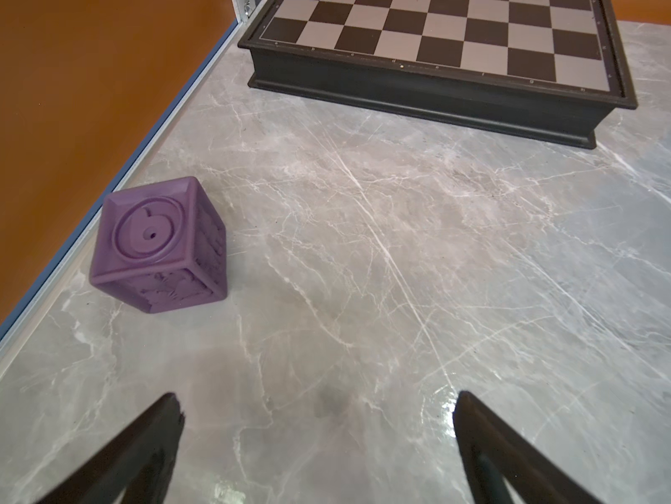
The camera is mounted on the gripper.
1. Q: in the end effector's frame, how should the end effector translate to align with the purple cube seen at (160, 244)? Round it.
8 centimetres to the left and 2 centimetres up, then it's aligned.
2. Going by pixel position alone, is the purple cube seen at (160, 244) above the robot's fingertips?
Yes.
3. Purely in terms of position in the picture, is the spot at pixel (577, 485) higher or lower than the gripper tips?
The spot at pixel (577, 485) is lower in the picture.
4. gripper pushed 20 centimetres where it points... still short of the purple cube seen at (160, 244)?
no
